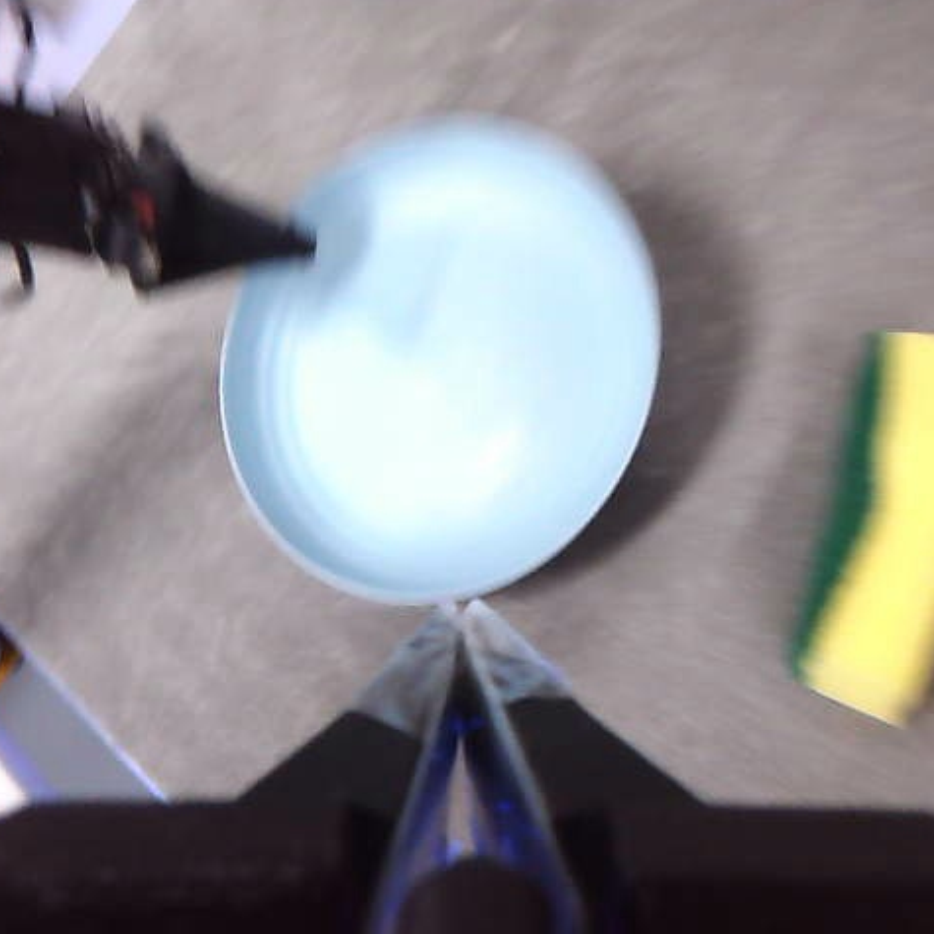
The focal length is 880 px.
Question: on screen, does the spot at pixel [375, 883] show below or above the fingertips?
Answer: Below

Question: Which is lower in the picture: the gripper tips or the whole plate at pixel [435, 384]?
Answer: The gripper tips

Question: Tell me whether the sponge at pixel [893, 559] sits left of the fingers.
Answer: No

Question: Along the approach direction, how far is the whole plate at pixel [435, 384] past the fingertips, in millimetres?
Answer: 269 millimetres

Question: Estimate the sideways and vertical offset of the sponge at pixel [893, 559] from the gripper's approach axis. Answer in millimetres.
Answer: Right: 115 millimetres; down: 38 millimetres

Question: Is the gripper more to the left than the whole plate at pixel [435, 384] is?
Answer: No

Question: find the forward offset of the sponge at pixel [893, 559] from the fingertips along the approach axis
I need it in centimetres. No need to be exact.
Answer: 9 centimetres

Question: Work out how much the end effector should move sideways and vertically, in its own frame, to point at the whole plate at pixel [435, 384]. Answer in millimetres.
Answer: Left: 11 millimetres; down: 40 millimetres

